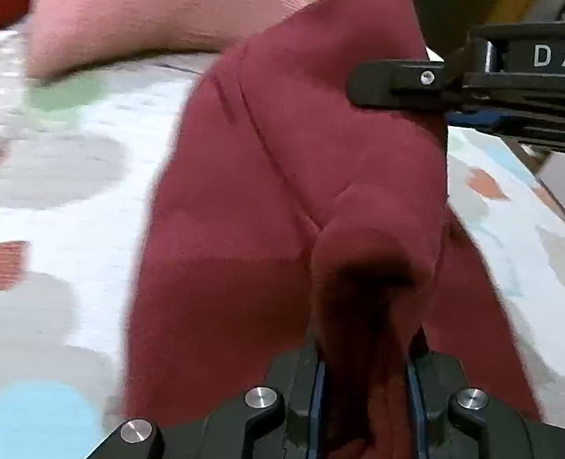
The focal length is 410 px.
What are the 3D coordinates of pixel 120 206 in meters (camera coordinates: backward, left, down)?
(-0.280, 0.119, -0.016)

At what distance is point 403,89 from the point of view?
0.116 meters

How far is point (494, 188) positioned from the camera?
0.436 meters

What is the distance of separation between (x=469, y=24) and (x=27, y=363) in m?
2.930

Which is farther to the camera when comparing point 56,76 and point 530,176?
point 530,176

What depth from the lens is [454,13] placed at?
249.2 cm

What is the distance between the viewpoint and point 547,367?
264 millimetres

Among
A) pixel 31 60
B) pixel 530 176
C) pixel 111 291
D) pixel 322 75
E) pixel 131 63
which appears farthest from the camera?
pixel 530 176

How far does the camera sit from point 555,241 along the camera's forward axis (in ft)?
1.313

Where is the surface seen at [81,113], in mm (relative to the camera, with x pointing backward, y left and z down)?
(-330, 187, -101)

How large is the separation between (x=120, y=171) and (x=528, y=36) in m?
0.297

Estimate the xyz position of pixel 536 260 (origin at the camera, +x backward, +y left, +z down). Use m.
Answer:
(-0.362, -0.261, 0.033)

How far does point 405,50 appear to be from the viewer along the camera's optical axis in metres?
0.143

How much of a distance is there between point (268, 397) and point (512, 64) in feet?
0.292

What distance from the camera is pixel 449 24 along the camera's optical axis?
2.549 metres

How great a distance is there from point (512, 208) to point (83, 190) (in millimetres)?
436

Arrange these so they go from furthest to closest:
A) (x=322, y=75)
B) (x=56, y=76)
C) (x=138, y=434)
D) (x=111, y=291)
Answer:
(x=56, y=76) > (x=111, y=291) > (x=322, y=75) > (x=138, y=434)

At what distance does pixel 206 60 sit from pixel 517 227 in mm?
407

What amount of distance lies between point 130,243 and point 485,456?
0.816 feet

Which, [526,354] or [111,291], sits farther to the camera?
[526,354]

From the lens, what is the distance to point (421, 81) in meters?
0.111

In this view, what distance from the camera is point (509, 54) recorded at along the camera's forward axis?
0.244ft

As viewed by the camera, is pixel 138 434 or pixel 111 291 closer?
pixel 138 434
